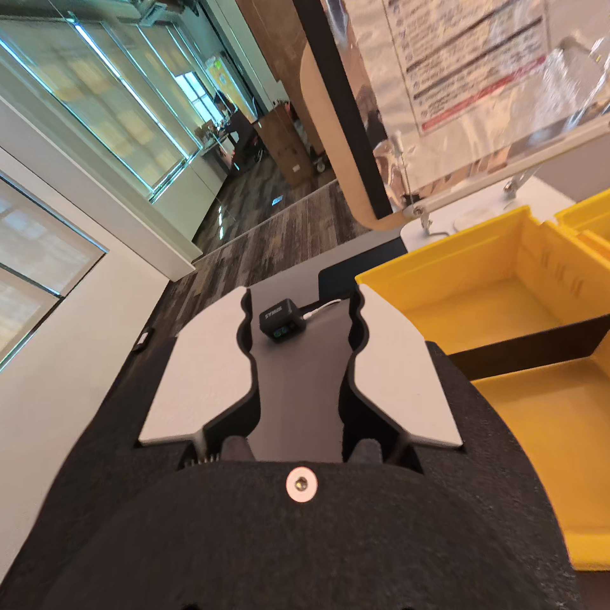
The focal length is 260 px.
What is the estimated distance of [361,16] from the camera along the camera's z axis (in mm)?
260

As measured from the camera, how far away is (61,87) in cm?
306.4

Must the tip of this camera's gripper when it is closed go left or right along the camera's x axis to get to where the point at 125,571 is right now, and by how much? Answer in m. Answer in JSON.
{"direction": "left", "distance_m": 0.026}

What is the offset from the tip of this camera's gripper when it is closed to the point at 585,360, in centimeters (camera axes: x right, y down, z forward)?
(29.2, 6.6, 12.1)

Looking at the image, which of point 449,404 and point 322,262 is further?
point 322,262

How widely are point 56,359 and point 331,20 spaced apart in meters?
2.839

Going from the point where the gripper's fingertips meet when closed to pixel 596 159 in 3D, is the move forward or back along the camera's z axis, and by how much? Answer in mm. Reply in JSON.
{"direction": "forward", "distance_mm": 258}

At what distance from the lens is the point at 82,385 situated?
216.7 centimetres

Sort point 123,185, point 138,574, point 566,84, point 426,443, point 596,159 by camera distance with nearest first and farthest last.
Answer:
point 138,574, point 426,443, point 566,84, point 596,159, point 123,185

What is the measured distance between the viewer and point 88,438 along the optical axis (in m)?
0.060

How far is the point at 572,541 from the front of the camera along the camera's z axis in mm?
175

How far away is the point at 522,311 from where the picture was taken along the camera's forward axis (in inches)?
12.77

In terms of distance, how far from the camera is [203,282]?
286.3cm

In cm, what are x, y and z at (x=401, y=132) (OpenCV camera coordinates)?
(11.4, -20.5, 30.4)

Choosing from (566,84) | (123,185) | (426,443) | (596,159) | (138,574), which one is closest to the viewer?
(138,574)

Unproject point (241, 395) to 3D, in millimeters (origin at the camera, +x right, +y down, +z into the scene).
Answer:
(-18, 25, 71)

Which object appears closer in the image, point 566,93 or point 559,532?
point 559,532

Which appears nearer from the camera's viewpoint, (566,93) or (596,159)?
(566,93)

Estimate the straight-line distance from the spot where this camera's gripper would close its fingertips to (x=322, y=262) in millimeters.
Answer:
478

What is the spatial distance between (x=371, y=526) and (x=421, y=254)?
0.339 metres

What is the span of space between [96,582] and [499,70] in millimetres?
430

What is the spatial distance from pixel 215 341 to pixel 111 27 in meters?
6.835

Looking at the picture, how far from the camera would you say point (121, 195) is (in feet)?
9.460

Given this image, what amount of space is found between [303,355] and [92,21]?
249.36 inches

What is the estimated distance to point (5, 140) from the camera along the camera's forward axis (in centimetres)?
222.3

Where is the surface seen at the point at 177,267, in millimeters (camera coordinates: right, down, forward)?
(-1598, -476, 3206)

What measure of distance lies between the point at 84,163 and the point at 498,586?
3795 millimetres
